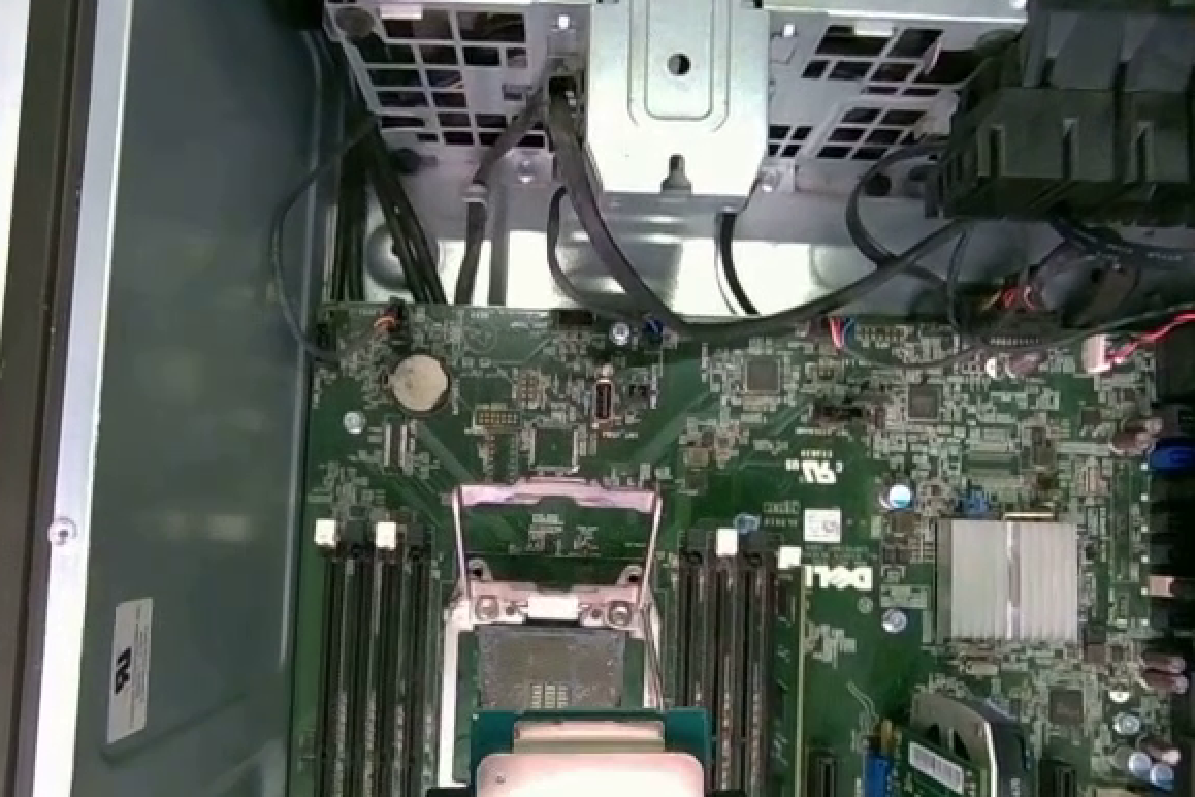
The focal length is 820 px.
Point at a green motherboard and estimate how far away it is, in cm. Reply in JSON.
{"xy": [816, 473], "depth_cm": 29.2}
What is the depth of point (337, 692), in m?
0.287
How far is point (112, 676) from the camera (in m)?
0.174
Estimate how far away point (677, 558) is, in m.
0.288
